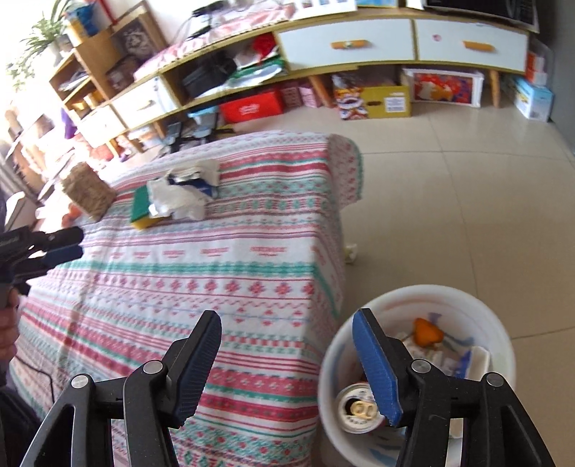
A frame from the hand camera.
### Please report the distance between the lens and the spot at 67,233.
217 mm

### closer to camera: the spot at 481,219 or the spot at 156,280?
the spot at 156,280

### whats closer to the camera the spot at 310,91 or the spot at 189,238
the spot at 189,238

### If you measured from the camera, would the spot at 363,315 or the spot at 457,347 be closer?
the spot at 363,315

